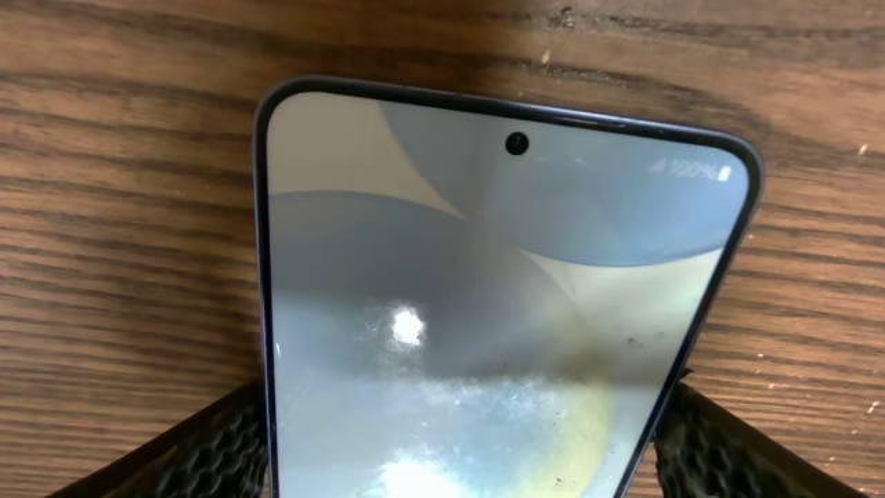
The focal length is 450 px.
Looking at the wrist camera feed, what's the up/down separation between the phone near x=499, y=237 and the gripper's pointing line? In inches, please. 1.7 inches up in the wrist view.
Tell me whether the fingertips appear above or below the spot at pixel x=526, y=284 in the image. The fingertips appear below the spot at pixel x=526, y=284 in the image.
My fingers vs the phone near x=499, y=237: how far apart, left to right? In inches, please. My estimate is 0.4 inches right.
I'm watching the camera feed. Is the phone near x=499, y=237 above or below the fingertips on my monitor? In the frame, the phone near x=499, y=237 is above the fingertips.
